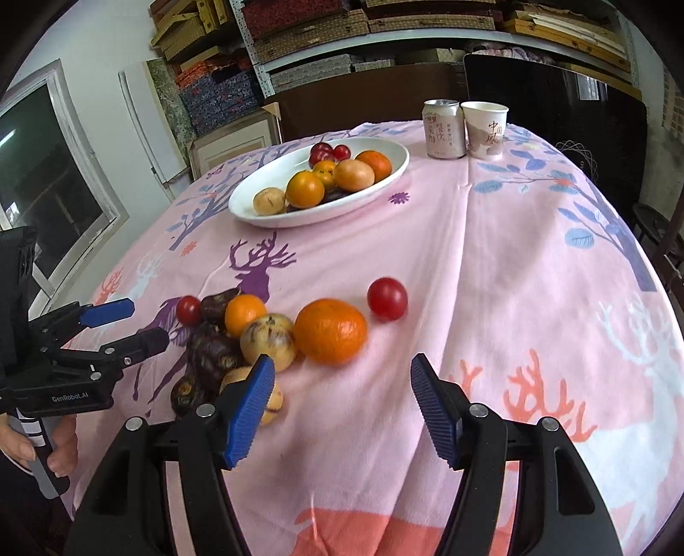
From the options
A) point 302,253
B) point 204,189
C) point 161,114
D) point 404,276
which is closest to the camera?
point 404,276

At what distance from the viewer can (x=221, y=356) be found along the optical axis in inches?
6.56

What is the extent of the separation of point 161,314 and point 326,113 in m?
1.12

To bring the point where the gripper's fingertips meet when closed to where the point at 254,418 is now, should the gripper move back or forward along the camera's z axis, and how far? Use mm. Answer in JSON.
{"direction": "back", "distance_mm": 43}

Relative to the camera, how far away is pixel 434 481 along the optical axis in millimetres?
106

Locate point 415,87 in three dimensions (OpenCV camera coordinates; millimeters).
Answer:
(296, -842, 814)

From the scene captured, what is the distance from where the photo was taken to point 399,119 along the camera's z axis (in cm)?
94.2

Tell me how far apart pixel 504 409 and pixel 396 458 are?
0.222 feet

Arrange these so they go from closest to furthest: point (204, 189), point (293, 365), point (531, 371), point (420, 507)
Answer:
point (420, 507) → point (531, 371) → point (293, 365) → point (204, 189)

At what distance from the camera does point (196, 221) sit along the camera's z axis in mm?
408

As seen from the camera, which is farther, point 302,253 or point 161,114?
point 161,114

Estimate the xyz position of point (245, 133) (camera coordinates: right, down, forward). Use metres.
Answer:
(-0.500, -0.803, 1.094)

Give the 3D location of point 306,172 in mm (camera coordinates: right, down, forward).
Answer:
(-37, -119, 243)

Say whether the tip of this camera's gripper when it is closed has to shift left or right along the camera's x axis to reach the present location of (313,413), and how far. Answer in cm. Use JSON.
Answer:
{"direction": "left", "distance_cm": 2.0}

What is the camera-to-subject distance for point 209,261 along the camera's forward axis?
0.981ft

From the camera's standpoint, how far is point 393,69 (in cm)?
78.2

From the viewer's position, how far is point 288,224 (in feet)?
0.88

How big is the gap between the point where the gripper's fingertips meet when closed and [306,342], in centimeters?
3.6

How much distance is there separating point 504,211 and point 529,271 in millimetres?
91

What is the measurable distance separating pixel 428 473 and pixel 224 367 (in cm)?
14.5

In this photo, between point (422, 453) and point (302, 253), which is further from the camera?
point (302, 253)

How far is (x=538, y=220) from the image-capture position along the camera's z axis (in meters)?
0.20

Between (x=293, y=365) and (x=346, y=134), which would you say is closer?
(x=293, y=365)

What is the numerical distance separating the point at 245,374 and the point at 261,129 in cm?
129.4

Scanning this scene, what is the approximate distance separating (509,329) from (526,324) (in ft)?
0.05

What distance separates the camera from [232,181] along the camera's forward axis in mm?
499

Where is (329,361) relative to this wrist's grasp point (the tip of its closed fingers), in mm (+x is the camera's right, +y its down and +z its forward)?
(-10, 5, 24)
